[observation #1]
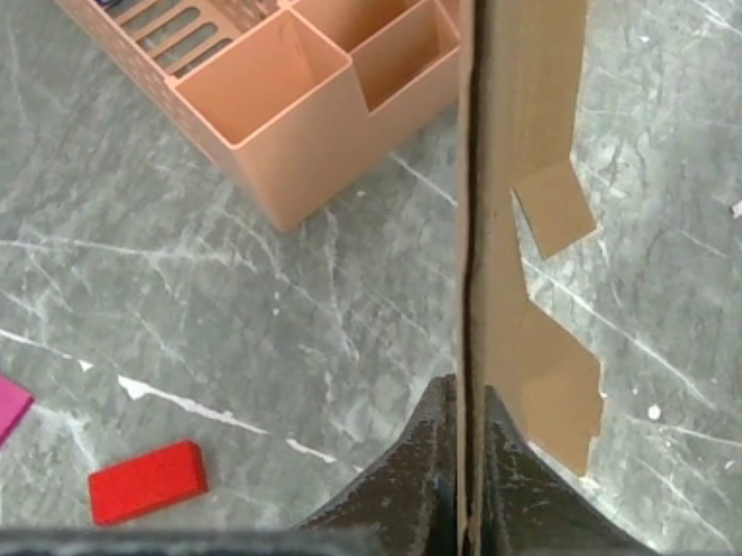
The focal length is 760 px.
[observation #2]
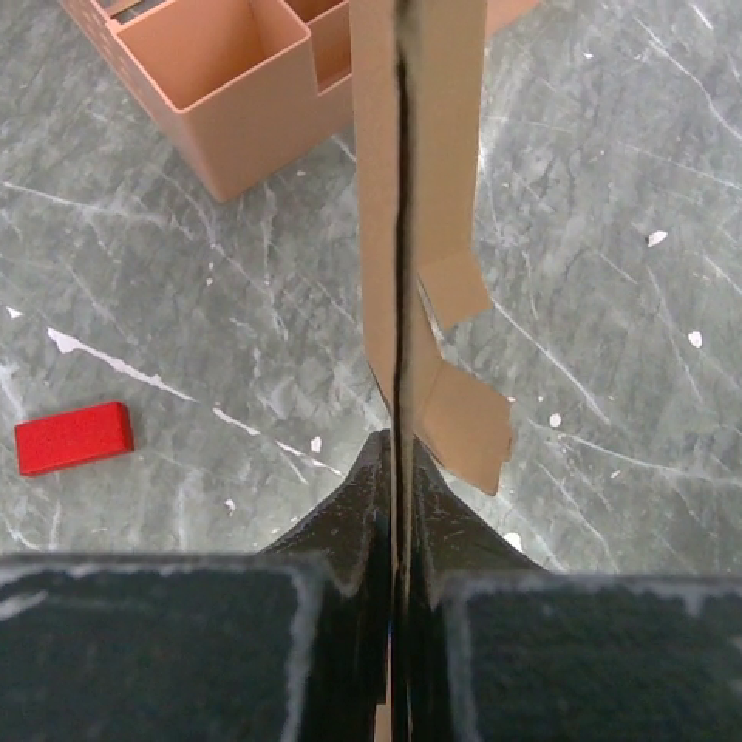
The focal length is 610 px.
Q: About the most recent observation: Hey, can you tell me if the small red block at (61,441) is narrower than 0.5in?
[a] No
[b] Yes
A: a
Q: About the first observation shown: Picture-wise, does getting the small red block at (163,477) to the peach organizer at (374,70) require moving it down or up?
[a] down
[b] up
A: b
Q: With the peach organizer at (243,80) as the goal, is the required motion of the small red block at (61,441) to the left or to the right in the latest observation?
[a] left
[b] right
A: b
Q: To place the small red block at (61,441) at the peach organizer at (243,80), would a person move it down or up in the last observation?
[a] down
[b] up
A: b
